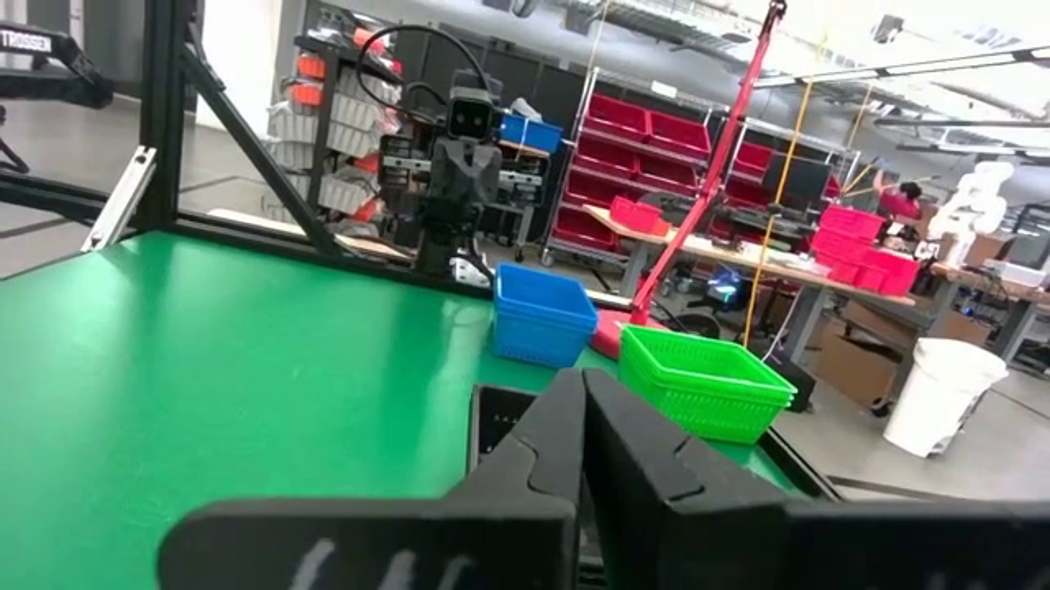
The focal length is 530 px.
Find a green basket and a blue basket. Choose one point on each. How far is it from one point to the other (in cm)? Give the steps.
Green basket: at (709, 384), depth ≈ 48.9 cm
Blue basket: at (545, 320), depth ≈ 56.3 cm
Gap across the image ≈ 15.9 cm
Depth gap = 56.3 - 48.9 = 7.4 cm
Straight-line distance = √(gap across the image² + depth gap²) = √(15.9² + 7.4²) = 17.5 cm
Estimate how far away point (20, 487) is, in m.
0.273
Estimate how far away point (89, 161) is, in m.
3.446
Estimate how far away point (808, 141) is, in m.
4.636
